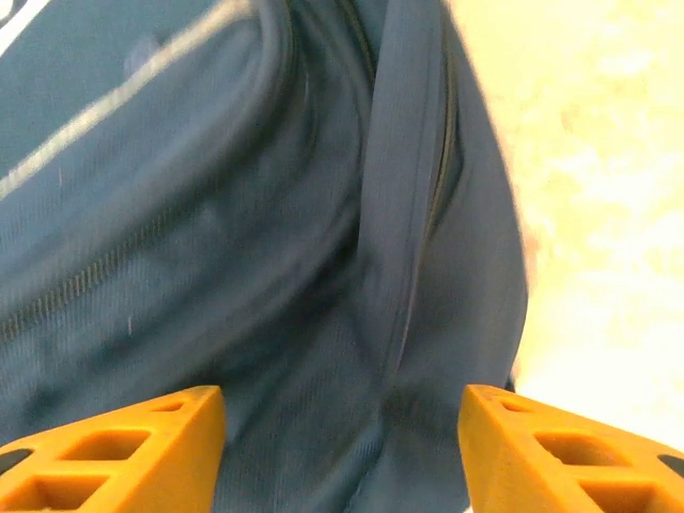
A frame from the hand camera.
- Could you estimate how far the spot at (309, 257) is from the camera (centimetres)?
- It's about 17cm away.
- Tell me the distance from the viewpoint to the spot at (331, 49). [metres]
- Its depth is about 0.17m.
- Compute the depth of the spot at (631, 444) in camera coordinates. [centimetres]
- 7cm from the camera.
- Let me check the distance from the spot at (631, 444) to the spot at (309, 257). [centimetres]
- It's about 12cm.
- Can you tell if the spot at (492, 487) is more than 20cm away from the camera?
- no
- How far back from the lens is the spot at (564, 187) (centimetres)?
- I'd say 16cm.
